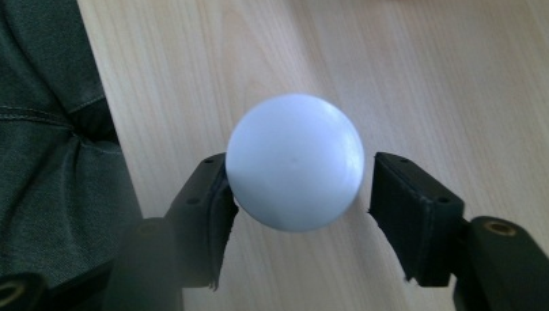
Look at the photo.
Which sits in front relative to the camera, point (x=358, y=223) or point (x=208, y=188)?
point (x=208, y=188)
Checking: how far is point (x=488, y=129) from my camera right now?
13.3 cm
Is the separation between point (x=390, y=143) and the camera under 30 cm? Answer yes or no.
yes
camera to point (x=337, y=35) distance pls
13.9 cm
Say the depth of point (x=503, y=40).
13.2 cm
